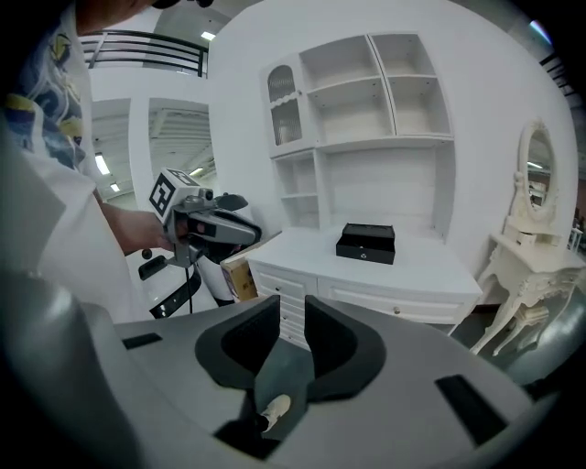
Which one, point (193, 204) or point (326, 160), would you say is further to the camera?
point (326, 160)

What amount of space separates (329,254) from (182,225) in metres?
0.560

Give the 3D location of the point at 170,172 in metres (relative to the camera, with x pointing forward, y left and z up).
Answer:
(0.160, 0.187, 0.092)

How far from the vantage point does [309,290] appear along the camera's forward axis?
55.2 cm

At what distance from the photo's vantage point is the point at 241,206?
3.552 ft

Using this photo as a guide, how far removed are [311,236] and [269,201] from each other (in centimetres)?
59.4

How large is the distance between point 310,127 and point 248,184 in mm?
851

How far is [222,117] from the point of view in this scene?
1149 mm

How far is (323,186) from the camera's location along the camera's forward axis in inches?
30.88

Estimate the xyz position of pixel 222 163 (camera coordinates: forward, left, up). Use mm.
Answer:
(1383, 817, 794)

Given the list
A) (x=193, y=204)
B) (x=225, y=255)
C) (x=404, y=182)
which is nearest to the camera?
(x=193, y=204)

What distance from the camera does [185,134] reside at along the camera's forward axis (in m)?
1.878

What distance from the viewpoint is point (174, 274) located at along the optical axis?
600mm

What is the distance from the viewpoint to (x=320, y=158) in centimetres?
72.3

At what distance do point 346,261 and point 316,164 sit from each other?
0.514m

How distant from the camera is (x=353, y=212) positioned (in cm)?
90.2

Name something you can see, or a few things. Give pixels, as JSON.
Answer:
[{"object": "box", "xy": [366, 244]}]

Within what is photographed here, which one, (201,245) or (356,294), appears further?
(356,294)
